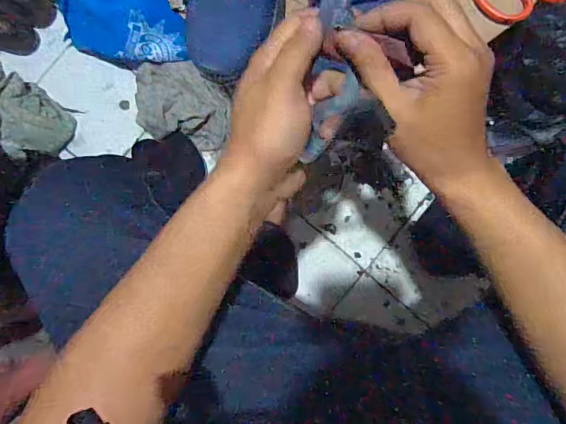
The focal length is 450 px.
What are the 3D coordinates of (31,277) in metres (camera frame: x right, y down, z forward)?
(-0.450, 0.112, 0.842)

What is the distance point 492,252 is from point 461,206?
0.04 meters

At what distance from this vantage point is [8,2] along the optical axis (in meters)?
0.87

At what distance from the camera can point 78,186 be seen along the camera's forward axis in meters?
0.91

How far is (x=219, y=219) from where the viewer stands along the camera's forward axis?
309 millimetres

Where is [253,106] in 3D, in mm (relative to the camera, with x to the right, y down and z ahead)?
(-18, -68, 283)

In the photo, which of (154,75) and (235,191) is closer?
(235,191)

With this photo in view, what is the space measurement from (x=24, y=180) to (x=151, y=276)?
0.66m

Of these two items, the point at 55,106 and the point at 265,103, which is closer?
the point at 265,103

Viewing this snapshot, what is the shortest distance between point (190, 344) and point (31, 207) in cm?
66.1

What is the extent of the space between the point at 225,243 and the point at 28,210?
26.92 inches

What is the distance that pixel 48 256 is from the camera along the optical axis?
88.7 centimetres

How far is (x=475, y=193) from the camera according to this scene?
0.999 feet

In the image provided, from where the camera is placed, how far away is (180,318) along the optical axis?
0.33 meters

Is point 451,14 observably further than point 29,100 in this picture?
No

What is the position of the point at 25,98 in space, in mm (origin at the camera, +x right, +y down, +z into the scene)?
(-494, -223, 869)

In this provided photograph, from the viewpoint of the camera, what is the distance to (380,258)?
0.81 m

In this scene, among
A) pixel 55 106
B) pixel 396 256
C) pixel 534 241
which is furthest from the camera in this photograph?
pixel 55 106

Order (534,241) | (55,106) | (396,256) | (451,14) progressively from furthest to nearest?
(55,106), (396,256), (534,241), (451,14)

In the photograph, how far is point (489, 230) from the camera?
308mm

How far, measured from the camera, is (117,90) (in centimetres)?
95.8

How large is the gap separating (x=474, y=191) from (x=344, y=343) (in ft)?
0.61

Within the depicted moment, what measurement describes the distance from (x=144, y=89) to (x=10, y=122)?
0.807 ft
